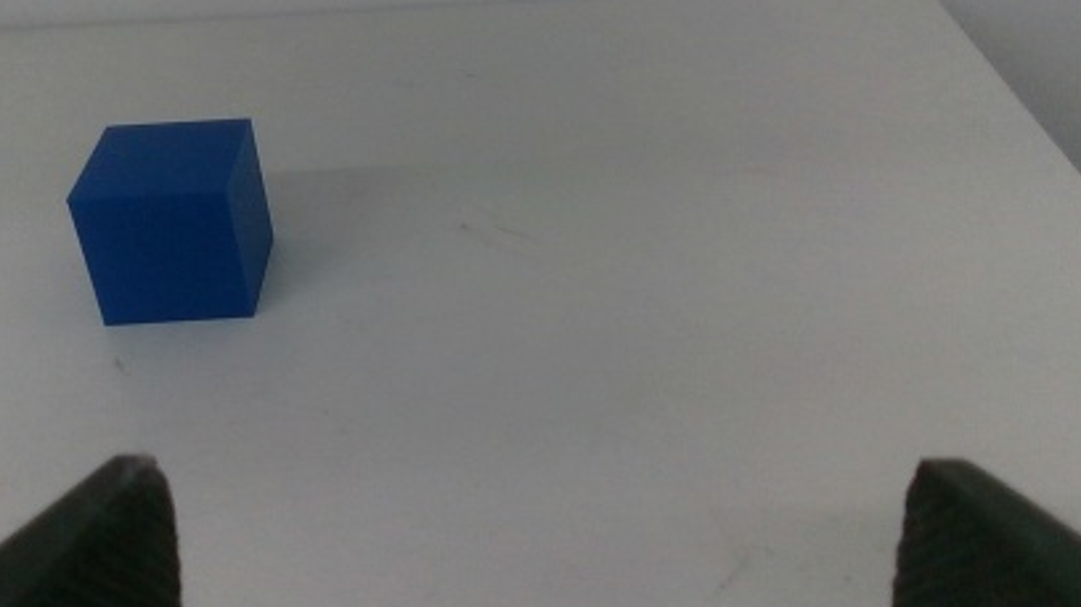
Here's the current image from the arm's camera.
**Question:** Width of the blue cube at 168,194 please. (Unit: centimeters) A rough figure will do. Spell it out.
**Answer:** Seven centimetres.

